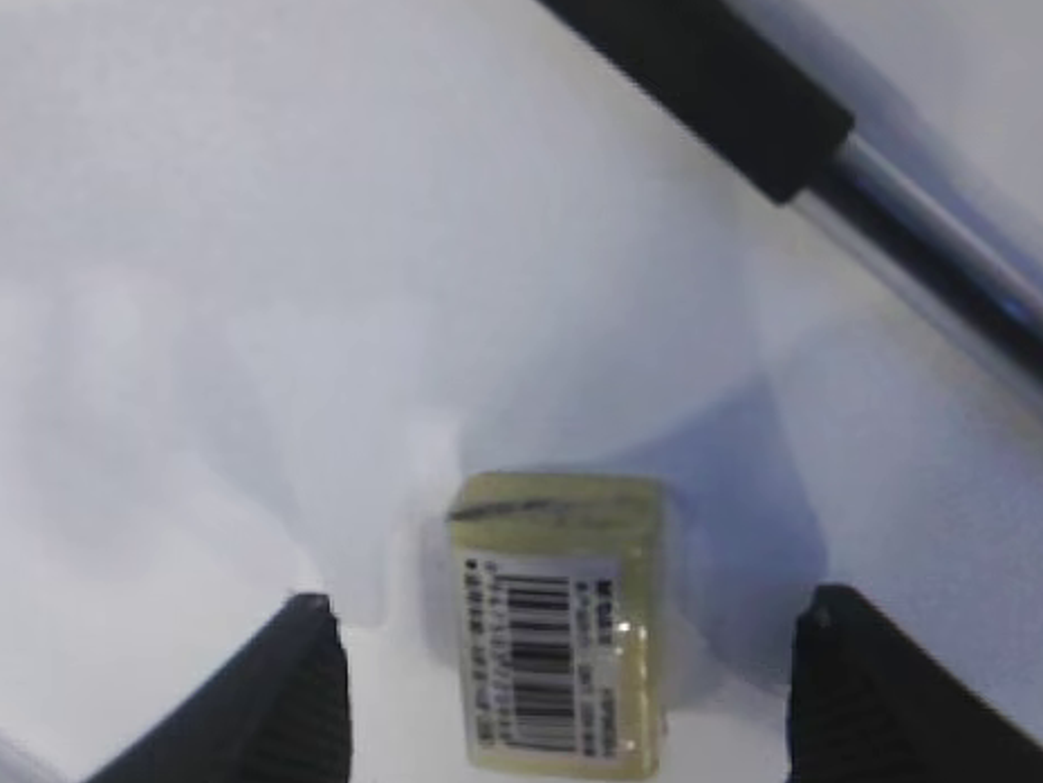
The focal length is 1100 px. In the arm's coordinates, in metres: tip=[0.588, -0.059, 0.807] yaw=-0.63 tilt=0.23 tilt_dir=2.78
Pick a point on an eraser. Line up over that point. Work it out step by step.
Eraser: pixel (552, 622)
Spot straight below the gripper: (562, 621)
Gap right in the image ~ -0.001 m
Gap up in the image ~ 0.001 m
Image right, in the arm's axes = (cos(yaw), sin(yaw)) = (cos(-0.63), sin(-0.63)) = (0.808, -0.589)
Image up, in the arm's axes = (-sin(yaw), cos(yaw)) = (0.589, 0.808)
Move = gap right * image right + gap up * image up = -0.001 * (0.808, -0.589) + 0.001 * (0.589, 0.808) = (0.000, 0.001) m
Goal = tip + move = (0.588, -0.059) + (0.000, 0.001) = (0.588, -0.058) m
Distance to move = sqrt(0.000**2 + 0.001**2) = 0.001 m
Already lined up (within 0.02 m)? 0.001 < 0.02, so yes
